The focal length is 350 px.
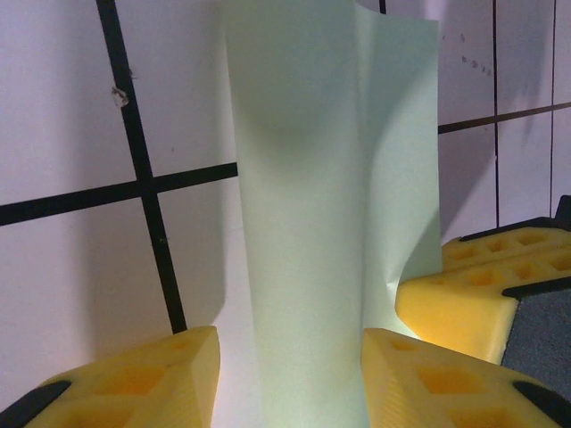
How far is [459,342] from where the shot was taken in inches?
4.55

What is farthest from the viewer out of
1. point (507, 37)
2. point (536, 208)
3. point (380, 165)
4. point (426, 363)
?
point (536, 208)

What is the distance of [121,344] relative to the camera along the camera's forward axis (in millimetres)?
84

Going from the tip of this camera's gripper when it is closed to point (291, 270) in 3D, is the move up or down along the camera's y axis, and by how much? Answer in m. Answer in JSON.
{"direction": "up", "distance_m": 0.020}

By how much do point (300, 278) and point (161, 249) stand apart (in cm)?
3.6

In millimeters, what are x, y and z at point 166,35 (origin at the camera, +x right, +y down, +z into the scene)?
(-28, -44, 84)

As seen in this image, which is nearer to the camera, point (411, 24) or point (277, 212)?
point (277, 212)

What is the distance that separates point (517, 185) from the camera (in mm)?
230

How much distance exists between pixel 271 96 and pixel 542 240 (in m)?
0.116

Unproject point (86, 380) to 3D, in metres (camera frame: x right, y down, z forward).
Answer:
(-0.037, 0.031, 0.065)

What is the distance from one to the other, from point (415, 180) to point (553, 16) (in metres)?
0.221

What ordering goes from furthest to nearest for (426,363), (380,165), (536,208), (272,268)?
(536,208)
(380,165)
(272,268)
(426,363)

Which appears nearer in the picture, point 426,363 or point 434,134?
point 426,363

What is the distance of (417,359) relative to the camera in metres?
0.072

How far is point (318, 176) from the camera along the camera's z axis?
8.9 centimetres

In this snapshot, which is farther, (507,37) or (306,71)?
(507,37)

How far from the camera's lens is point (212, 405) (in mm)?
87

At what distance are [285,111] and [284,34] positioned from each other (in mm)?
17

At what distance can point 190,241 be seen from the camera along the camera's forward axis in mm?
93

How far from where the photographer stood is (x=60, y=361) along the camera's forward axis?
7.6 cm

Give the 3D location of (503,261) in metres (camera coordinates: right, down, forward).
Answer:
(0.078, 0.016, 0.124)

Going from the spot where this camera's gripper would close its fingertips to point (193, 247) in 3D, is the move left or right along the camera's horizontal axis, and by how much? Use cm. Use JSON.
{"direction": "left", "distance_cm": 2.5}

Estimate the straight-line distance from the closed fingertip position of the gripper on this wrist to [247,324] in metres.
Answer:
0.018

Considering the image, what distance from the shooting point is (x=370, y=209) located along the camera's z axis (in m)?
0.122

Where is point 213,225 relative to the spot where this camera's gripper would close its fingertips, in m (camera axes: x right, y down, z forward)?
(-0.021, -0.032, 0.003)

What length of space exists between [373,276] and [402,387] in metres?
0.068

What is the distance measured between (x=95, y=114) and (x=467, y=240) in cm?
14.2
